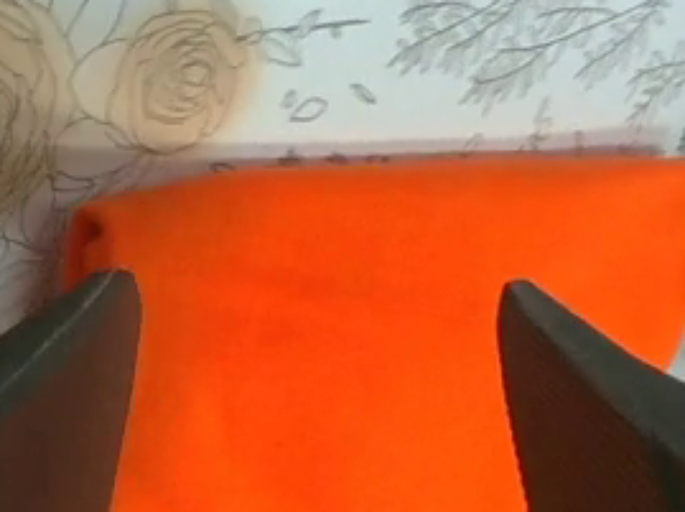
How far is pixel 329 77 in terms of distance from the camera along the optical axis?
195 mm

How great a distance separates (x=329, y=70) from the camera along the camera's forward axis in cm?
19.4

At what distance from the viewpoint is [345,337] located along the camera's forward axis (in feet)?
0.677

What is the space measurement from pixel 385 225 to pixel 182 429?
58mm

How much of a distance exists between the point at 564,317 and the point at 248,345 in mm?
76

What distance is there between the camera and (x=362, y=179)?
20.4 cm

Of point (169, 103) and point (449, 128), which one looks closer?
point (169, 103)

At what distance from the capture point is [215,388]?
184 mm

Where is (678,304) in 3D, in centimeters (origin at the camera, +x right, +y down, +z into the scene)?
(10.6, 1.5, 31.9)

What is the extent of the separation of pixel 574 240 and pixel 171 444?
12.6 centimetres

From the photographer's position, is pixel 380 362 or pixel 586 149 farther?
pixel 586 149

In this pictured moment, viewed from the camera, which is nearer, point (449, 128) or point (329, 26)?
point (329, 26)

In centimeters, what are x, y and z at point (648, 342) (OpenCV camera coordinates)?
(9.4, 2.6, 31.1)

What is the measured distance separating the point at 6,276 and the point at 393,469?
0.358 ft

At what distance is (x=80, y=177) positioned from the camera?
0.164 meters

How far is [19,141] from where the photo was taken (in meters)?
0.152

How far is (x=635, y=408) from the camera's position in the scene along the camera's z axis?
9.5 centimetres

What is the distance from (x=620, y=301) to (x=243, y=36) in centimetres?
15.9

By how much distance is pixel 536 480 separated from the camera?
0.130 metres

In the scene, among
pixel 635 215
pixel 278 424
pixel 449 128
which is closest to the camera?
pixel 278 424

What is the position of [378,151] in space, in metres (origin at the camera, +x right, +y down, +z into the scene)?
(0.008, -0.023, 0.216)

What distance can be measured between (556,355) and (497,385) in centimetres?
14.2

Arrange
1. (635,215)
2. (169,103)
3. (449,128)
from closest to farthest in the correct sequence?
(169,103)
(449,128)
(635,215)
